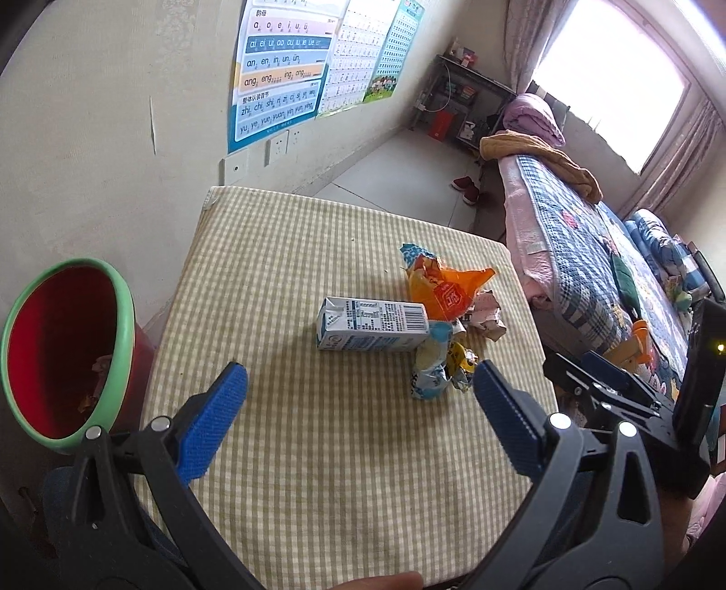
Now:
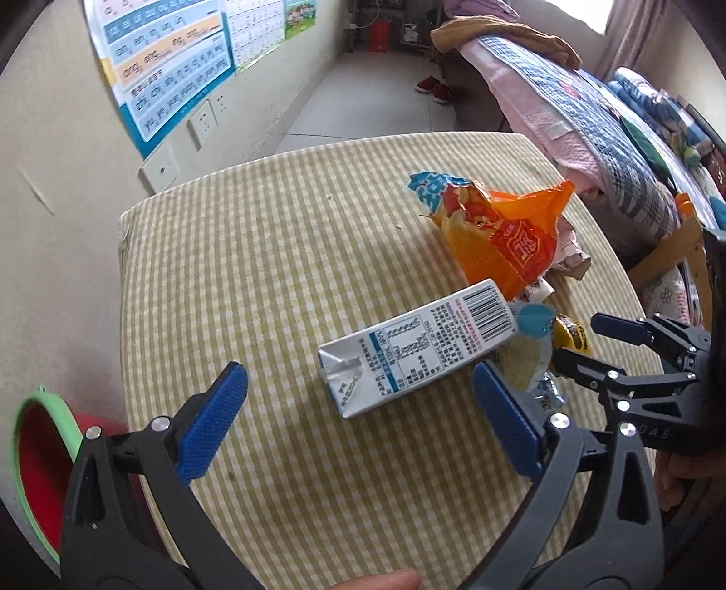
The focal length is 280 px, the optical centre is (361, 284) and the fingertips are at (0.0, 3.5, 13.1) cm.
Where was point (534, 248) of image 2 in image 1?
[457, 300]
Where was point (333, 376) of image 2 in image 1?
[328, 310]
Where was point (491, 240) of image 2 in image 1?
[434, 290]
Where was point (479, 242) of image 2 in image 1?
[427, 289]
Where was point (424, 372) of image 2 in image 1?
[371, 327]
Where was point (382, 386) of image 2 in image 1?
[349, 324]
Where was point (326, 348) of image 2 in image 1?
[329, 298]
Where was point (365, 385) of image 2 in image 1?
[342, 320]
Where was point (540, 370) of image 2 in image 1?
[437, 362]
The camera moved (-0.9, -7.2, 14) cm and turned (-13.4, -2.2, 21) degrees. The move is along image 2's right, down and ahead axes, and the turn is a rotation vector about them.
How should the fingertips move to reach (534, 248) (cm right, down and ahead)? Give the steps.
Same point in image 1: (457, 300)
Lens distortion: too large to triangulate
Depth by eye ≈ 16.6 cm
Right of the camera ≈ 11.9 cm
Down from the camera ≈ -2.5 cm
Offset = (right, down, depth) − fingertips = (11.9, -2.5, 16.6) − (0.0, 3.5, 13.1) = (11.9, -6.0, 3.5) cm
Is that point where the fingertips would close? no
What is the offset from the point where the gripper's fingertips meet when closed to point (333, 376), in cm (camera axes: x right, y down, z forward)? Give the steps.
Same point in image 1: (328, 310)
Lens distortion: small
Corrected for the turn = (328, 310) rotated by (13.4, 2.2, -21) degrees = (338, 254)
Parallax in y = 254 − 376 = -122 px
Pixels from centre = 254 − 284 = -30 px
Depth = (focal length × move down − pixels from centre × move ahead) ÷ parallax = (280 × (-7.2) − (-30) × 14) ÷ (-122) = (-2016 − (-420)) ÷ (-122) = -1596 ÷ (-122) = 13.1 cm
Right of the camera ≈ -1.4 cm
Down from the camera ≈ 4.5 cm
Offset = (right, down, depth) − fingertips = (-1.4, 4.5, 13.1) − (0.0, 3.5, 13.1) = (-1.4, 1.0, 0.0) cm
Is that point where the fingertips would close? yes
